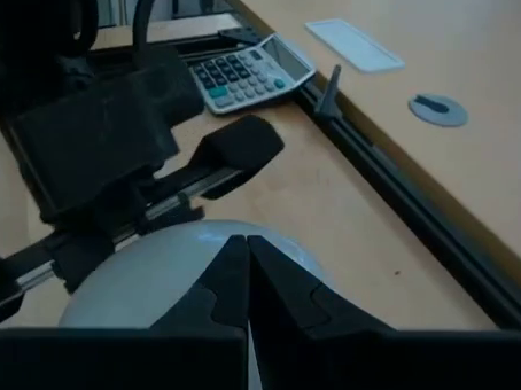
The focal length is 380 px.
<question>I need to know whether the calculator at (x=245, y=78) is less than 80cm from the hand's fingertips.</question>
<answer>yes</answer>
